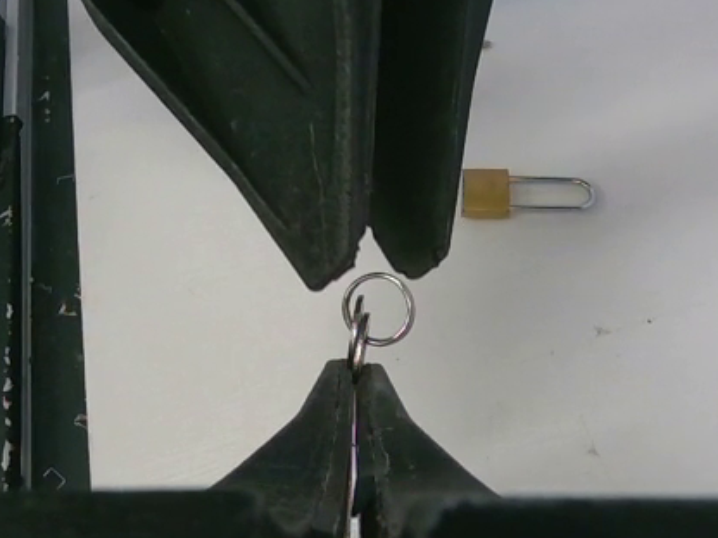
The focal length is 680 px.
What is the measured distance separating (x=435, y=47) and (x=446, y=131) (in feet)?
0.061

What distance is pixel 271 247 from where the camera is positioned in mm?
394

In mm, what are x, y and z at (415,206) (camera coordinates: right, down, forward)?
(13, -14, 152)

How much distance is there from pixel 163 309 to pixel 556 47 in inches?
11.63

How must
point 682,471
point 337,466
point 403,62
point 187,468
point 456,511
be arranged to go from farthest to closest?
point 187,468 > point 682,471 > point 403,62 > point 337,466 > point 456,511

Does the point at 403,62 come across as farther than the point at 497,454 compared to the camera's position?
No

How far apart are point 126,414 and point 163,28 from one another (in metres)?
0.261

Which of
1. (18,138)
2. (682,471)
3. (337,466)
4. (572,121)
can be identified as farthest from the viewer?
(18,138)

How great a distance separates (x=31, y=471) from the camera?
0.358 metres

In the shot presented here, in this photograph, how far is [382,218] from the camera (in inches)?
6.14

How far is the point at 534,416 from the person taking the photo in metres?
0.315

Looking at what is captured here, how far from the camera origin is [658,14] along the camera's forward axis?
1.436ft

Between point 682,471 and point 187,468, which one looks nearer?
point 682,471

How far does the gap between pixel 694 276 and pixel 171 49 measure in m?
0.292

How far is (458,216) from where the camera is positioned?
1.253 ft

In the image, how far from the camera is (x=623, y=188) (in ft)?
1.223

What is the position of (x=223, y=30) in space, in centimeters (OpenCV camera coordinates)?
(-2.6, -4.6, 13.1)

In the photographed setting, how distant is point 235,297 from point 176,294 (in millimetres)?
36

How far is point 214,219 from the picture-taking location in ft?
1.352

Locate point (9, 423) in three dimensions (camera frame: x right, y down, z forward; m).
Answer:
(-0.190, 0.084, 0.361)

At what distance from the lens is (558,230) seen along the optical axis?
1.200 ft

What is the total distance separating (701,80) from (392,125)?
329 millimetres

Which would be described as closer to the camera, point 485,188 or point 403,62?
point 403,62
